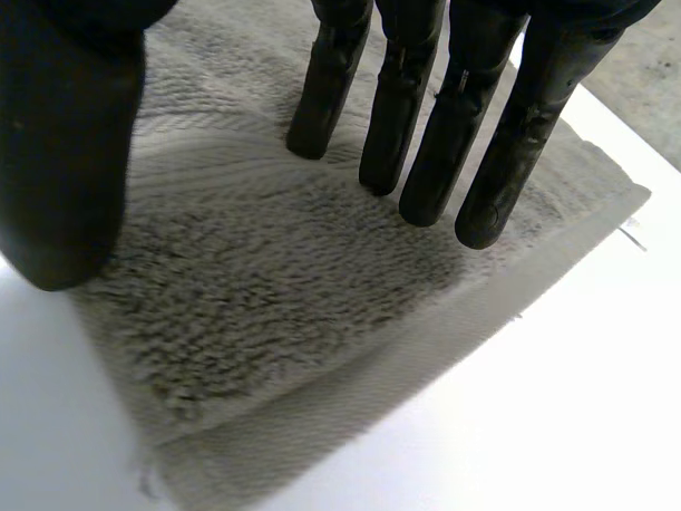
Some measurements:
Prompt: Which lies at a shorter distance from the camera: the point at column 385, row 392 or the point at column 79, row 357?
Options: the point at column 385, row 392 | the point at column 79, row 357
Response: the point at column 79, row 357

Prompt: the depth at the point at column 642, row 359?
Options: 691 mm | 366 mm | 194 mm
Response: 194 mm

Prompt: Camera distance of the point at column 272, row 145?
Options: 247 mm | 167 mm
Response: 167 mm

